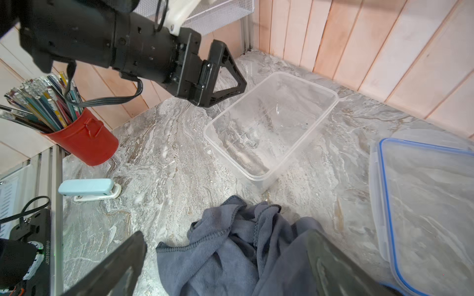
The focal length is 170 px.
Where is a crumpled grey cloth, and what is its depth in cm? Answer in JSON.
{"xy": [231, 256], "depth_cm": 21.6}
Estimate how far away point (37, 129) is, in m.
0.32
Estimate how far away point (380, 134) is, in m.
0.34
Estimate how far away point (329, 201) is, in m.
0.28
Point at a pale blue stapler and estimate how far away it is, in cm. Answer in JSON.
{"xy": [87, 187], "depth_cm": 33.2}
